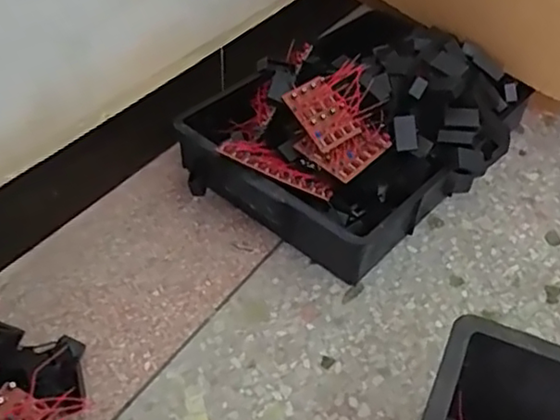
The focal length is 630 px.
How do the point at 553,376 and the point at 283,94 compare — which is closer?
the point at 553,376

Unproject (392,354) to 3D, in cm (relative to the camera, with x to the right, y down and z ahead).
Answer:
(13.5, 17.4, 74.9)

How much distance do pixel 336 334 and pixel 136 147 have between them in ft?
1.31

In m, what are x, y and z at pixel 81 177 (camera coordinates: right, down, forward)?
(-0.263, -0.045, 0.866)

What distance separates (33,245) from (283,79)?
39.4 centimetres

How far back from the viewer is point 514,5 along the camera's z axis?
86.4 cm

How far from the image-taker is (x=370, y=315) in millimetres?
791

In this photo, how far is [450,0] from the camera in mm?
943

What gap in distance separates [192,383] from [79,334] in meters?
0.15

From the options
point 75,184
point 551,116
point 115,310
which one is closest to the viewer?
point 115,310

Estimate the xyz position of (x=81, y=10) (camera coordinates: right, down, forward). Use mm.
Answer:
(-240, -243, 779)

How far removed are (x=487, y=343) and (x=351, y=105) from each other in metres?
0.39

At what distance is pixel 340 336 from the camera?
2.513 feet

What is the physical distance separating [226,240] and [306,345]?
198mm

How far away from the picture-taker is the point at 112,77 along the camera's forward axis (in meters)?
0.85

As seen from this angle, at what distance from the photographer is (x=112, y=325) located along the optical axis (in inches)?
30.29

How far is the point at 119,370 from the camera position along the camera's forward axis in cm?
73.0

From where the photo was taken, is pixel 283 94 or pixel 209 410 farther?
pixel 283 94

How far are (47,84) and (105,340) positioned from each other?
0.31 m

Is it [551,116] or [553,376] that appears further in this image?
[551,116]

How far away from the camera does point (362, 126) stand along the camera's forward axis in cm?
83.6

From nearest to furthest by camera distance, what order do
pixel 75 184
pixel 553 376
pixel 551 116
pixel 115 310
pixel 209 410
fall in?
pixel 553 376, pixel 209 410, pixel 115 310, pixel 75 184, pixel 551 116

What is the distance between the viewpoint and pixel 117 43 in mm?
876
